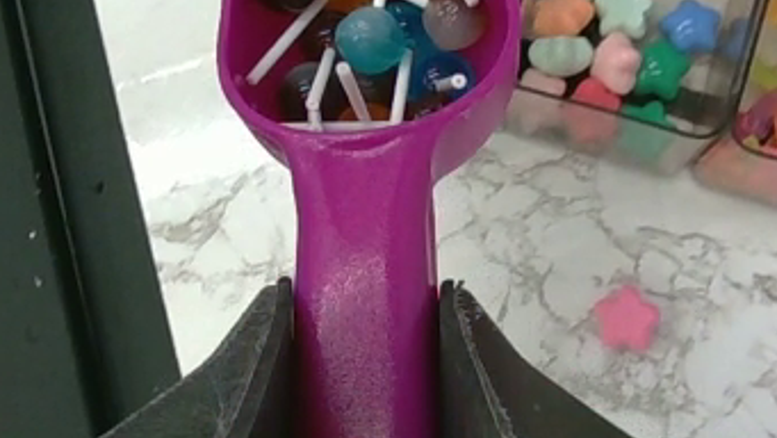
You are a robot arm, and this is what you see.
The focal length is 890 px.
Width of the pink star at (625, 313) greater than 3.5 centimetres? No.
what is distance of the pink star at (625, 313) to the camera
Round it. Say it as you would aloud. Thirty-three centimetres.
